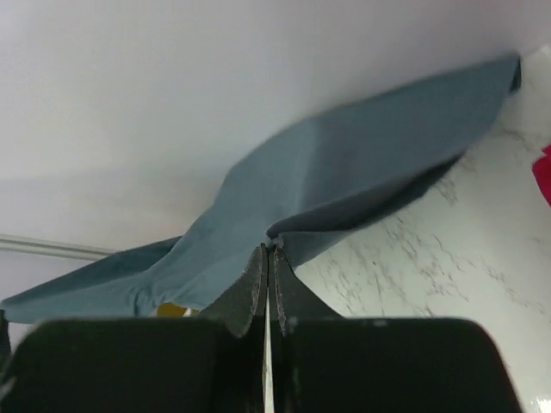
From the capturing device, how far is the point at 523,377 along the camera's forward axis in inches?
13.53

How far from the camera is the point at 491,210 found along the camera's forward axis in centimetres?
40.6

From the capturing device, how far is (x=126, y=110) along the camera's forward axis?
456 millimetres

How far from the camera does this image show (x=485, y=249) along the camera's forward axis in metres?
0.40

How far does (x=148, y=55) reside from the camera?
0.38 meters

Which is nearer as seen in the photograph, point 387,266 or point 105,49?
point 105,49

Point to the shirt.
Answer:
(344, 181)

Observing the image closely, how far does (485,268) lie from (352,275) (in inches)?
8.53

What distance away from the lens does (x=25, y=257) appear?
2.675 ft

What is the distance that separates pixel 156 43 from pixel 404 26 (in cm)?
27.3

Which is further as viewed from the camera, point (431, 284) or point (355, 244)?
point (355, 244)

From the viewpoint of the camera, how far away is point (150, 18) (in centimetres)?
34.3

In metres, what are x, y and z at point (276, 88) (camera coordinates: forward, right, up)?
(0.435, 0.004, 0.154)

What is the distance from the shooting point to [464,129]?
1.341ft

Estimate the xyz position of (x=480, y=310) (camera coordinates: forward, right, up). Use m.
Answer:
(0.391, 0.243, -0.121)

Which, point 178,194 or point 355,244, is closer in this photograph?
point 355,244

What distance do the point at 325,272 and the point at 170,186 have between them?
334 mm

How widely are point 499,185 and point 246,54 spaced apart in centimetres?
34.0
